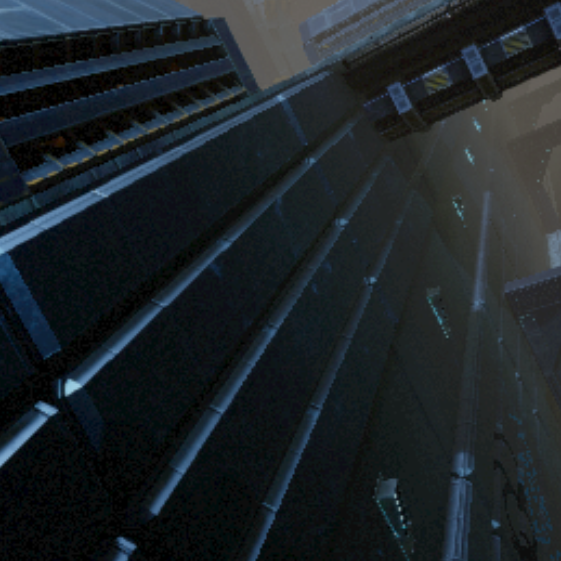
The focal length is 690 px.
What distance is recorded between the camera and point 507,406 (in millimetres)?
14150

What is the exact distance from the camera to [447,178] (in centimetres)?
1870

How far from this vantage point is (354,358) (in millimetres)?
8175

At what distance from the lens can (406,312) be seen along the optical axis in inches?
445

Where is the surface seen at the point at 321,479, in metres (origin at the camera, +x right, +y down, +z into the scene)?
(0.33, 1.77, 6.50)

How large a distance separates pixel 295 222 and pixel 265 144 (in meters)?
0.99

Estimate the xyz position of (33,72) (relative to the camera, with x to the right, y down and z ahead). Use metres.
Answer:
(-2.09, -1.76, 5.52)

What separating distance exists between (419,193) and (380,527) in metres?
7.92

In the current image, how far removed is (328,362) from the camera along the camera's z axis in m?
7.74

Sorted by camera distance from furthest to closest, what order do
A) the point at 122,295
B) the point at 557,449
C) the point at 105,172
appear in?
1. the point at 557,449
2. the point at 105,172
3. the point at 122,295

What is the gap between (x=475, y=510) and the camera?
1010 centimetres

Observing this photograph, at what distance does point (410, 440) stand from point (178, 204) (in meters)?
5.15

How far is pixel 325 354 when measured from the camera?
753cm

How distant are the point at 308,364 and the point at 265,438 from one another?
4.41 ft

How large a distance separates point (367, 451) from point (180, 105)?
4513 mm

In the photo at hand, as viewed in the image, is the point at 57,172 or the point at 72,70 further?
the point at 72,70

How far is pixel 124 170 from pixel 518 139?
31.0 meters

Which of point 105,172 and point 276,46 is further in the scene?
point 276,46

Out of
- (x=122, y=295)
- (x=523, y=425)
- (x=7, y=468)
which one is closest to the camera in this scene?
(x=7, y=468)

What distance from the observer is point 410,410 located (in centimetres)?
987

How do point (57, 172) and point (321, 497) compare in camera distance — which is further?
point (321, 497)

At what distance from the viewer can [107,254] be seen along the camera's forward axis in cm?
481

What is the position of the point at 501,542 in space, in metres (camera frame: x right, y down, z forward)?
(3.06, 3.68, 10.61)
